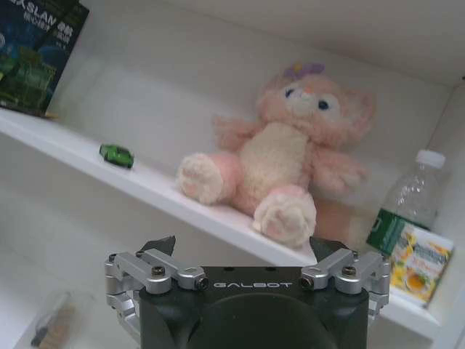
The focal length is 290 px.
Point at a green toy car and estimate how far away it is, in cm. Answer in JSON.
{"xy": [117, 155], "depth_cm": 39.4}
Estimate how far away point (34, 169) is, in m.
0.68
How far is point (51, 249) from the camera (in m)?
0.67
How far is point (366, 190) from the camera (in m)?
0.50
